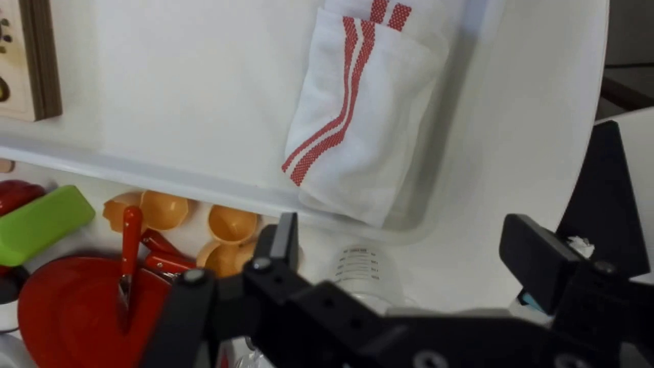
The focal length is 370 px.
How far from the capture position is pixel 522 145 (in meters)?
0.300

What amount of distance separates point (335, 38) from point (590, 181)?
0.575 meters

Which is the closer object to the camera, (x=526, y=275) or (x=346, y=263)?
(x=526, y=275)

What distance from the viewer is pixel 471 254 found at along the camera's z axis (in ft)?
1.130

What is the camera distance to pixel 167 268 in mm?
397

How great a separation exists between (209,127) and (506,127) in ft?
0.810

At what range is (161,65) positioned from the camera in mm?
315

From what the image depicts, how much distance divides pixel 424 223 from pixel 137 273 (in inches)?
12.21

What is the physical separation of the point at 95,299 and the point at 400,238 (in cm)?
36.4

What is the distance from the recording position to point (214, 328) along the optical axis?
10.0cm

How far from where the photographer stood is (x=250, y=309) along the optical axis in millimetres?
111

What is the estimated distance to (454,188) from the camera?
1.062 ft

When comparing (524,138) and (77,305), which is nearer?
(524,138)

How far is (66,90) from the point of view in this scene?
1.107ft

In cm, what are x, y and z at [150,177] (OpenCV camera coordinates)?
(-16.0, -0.7, 33.8)

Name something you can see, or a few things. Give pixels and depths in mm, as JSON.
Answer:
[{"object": "red dish", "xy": [66, 306], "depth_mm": 453}]

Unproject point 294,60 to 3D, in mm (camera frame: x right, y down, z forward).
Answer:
(-27, -99, 298)

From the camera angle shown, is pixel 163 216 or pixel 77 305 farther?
pixel 77 305
